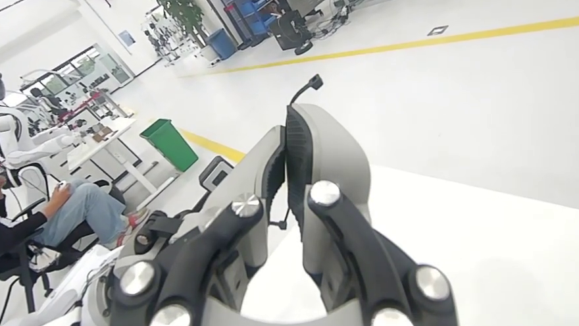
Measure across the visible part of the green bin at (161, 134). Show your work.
True size: about 49.0 cm
Edge pixels: (152, 124), (191, 165)
Apparent size = sqrt((191 - 152)^2 + (165 - 124)^2) = 57 px
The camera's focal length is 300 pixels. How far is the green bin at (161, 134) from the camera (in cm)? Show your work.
Depth = focal length * true size / apparent size = 300 * 49.0 / 57 = 257.9 cm
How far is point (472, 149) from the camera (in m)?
1.296
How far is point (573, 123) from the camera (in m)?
1.139
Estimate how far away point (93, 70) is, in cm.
598.7
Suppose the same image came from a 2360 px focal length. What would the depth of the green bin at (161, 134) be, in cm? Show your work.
Depth = focal length * true size / apparent size = 2360 * 49.0 / 57 = 2028.8 cm
